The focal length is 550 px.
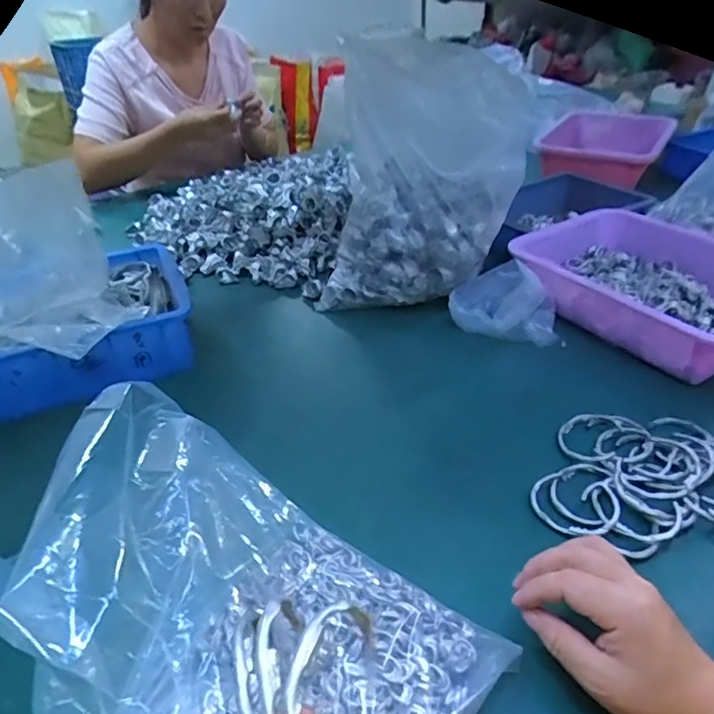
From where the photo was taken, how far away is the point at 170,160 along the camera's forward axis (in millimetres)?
1298

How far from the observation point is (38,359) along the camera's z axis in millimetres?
568

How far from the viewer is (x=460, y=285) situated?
2.262 feet

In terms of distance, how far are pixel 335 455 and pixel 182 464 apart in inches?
6.55

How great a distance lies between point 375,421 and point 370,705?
0.28m

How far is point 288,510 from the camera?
447 mm

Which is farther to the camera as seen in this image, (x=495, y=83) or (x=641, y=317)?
(x=495, y=83)

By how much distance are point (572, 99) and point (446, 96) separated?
422 millimetres

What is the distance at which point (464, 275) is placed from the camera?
0.68 m

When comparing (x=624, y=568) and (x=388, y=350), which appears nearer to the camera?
(x=624, y=568)

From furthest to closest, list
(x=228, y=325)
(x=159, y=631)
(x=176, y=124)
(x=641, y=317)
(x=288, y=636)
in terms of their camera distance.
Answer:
(x=176, y=124) > (x=228, y=325) > (x=641, y=317) > (x=288, y=636) > (x=159, y=631)

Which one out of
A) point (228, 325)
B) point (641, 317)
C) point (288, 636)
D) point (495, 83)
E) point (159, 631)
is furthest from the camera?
point (228, 325)

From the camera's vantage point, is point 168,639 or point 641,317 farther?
point 641,317

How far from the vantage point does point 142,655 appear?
1.006 ft

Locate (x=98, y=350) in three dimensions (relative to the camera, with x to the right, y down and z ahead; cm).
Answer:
(-28.0, -0.7, 59.0)

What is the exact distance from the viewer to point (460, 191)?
642mm

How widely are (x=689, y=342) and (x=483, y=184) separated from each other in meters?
0.28

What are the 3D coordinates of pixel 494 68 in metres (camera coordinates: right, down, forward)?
(0.149, -0.313, 0.590)

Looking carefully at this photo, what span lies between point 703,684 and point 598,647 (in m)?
0.05

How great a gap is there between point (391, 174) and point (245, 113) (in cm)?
60.1

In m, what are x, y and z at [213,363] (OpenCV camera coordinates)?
(-0.171, 0.008, 0.652)

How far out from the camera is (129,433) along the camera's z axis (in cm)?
39.5

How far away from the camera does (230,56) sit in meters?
1.24
